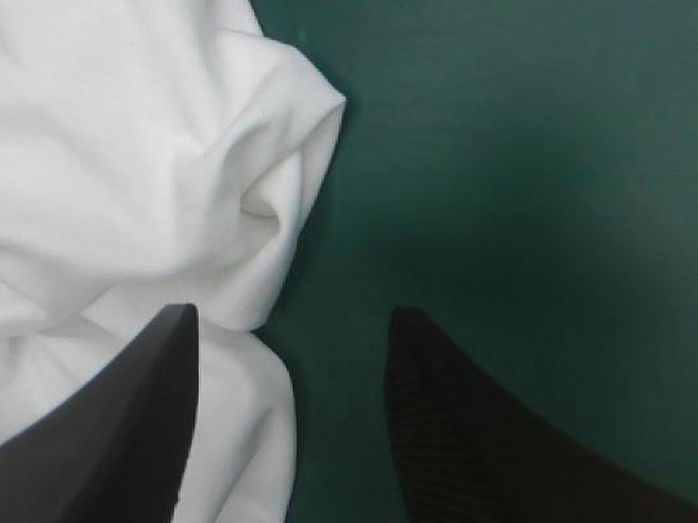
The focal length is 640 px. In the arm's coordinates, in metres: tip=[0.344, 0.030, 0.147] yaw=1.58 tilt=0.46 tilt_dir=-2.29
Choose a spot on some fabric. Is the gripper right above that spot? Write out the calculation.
Fabric: pixel (101, 152)
Going straight down, the gripper lands at: (373, 279)
Error right in the picture ≈ -0.071 m
Error up in the picture ≈ 0.037 m
Picture right, in the arm's axes = (cos(yaw), sin(yaw)) = (cos(1.58), sin(1.58)) = (-0.009, 1.000)
Picture up, in the arm's axes = (-sin(yaw), cos(yaw)) = (-1.000, -0.009)
Move = error right × picture right + error up × picture up = -0.071 × (-0.009, 1.000) + 0.037 × (-1.000, -0.009) = (-0.036, -0.071) m
Goal = tip + move = (0.344, 0.030) + (-0.036, -0.071) = (0.308, -0.041) m
Distance to move = √((-0.036)² + (-0.071)²) = 0.080 m
Lined up (within 0.02 m)? 0.080 ≥ 0.02, so no
